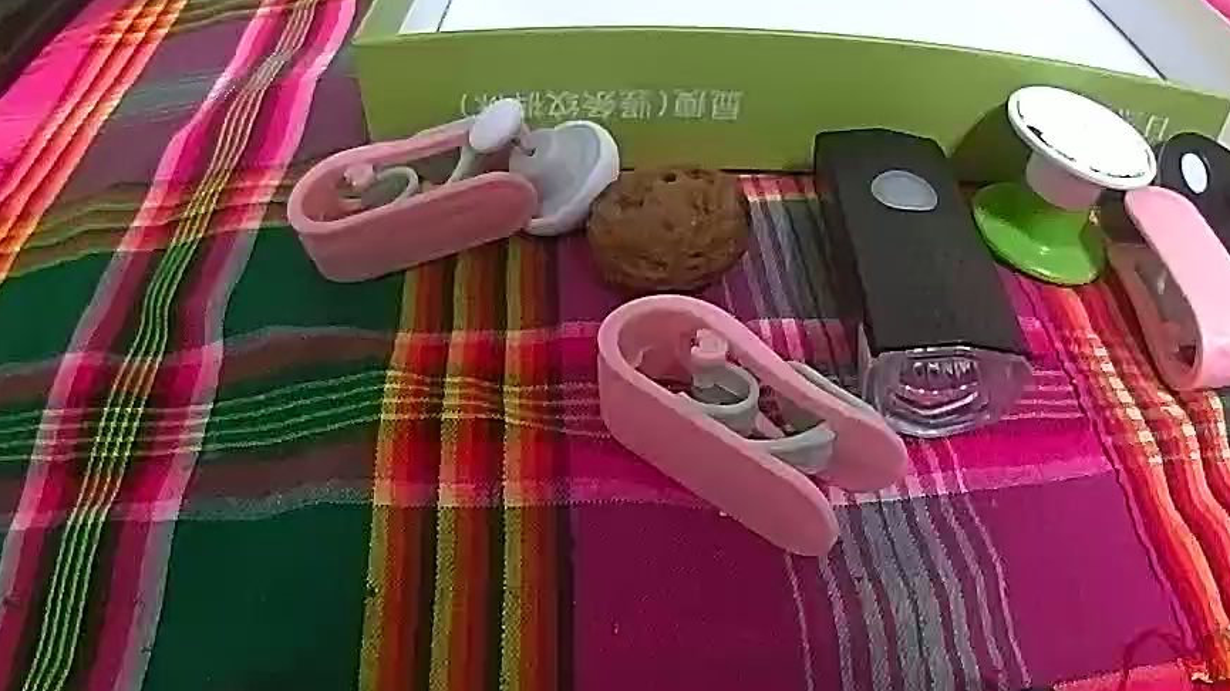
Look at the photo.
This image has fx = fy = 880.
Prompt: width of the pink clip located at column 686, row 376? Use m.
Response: 0.024 metres.

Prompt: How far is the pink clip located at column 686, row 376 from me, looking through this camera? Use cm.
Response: 14.0 centimetres.

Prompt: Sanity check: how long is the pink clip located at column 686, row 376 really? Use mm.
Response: 44 millimetres.

